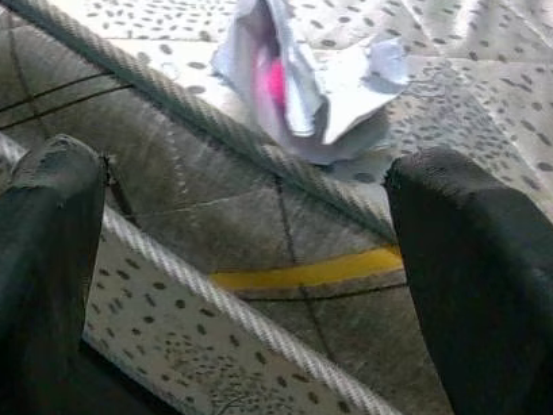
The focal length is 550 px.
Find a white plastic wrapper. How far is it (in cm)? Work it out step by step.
Pixel: (310, 104)
Edges: (227, 37), (376, 111)
Size in the image = sqrt((376 - 227)^2 + (111 - 37)^2) = 166 px
True size ≈ 6.4 cm
Depth = focal length * true size / size in the image = 550 * 6.4 / 166 = 21.2 cm
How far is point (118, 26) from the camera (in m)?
0.26
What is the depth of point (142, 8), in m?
0.27
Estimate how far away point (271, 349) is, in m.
0.23
